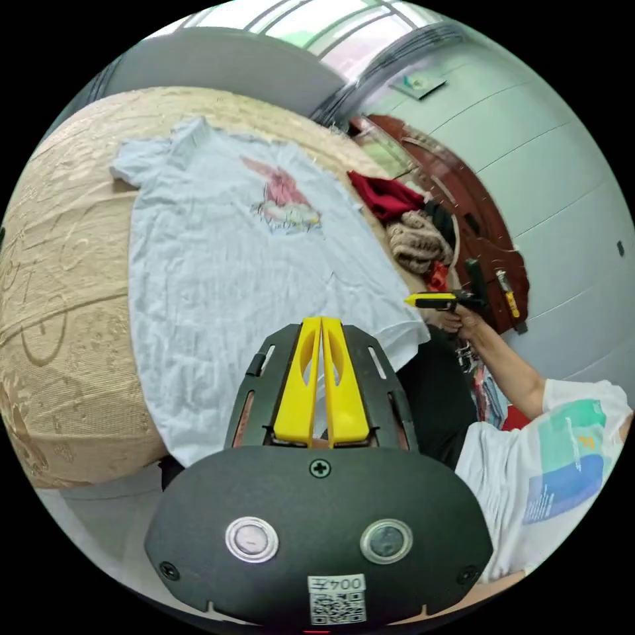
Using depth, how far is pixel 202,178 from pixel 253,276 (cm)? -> roughly 24.1 cm
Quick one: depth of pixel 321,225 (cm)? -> roughly 38.0 cm
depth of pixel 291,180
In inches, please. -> roughly 15.6 in
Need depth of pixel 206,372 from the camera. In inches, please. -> roughly 6.6 in
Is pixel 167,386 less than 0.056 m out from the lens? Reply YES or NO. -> NO
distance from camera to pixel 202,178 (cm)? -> roughly 24.1 cm
